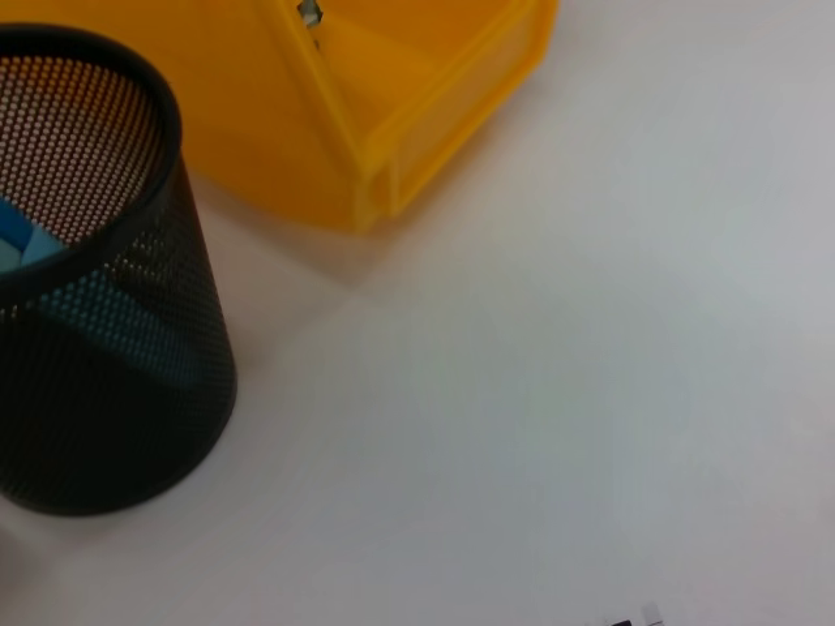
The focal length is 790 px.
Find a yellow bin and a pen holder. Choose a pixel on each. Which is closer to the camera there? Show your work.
Yellow bin: at (390, 144), depth ≈ 23.6 cm
Pen holder: at (105, 364), depth ≈ 18.1 cm
Comparison: 18.1 < 23.6
Answer: pen holder
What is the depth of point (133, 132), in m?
0.197
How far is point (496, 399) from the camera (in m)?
0.255
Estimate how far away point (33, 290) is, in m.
0.152
